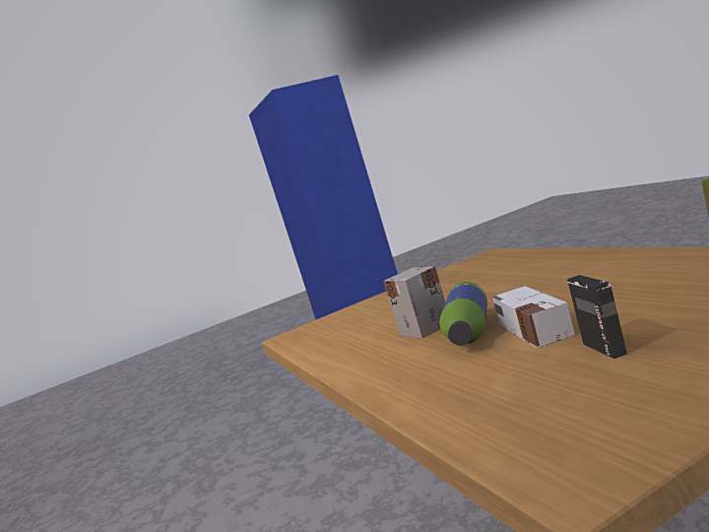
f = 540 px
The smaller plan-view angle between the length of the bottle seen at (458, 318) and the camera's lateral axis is 74°.
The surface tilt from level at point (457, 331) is 89°.
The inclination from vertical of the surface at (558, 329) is 0°.
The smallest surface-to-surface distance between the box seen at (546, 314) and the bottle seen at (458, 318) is 1.3 cm.
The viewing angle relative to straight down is 81°.
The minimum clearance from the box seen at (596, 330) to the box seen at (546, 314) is 3.4 cm.
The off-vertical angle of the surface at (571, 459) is 90°.
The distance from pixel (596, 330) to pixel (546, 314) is 7.5 cm.
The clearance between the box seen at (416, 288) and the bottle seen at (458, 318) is 0.6 cm.
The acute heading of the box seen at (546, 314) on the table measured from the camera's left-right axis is 84°.
